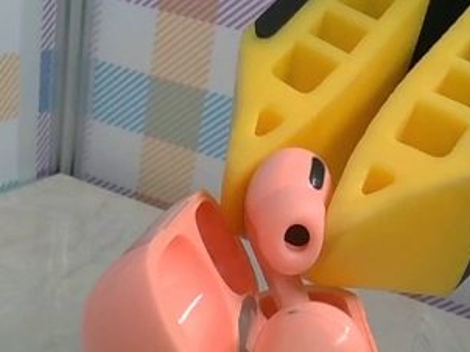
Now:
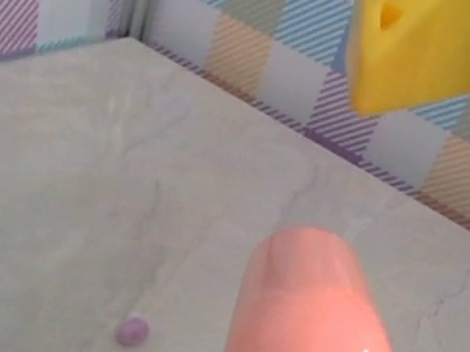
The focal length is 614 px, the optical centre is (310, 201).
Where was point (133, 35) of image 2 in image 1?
[63, 171]
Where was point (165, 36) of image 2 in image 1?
[96, 167]
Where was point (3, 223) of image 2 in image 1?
out of view
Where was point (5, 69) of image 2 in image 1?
out of view
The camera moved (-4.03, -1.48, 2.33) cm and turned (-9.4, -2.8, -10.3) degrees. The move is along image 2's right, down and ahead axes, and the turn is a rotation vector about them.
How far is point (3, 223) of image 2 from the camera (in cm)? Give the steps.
In image 1: out of view, so can't triangulate
Estimated depth ≈ 47.0 cm
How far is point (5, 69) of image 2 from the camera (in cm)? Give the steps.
In image 1: out of view, so can't triangulate
Estimated depth ≈ 65.7 cm
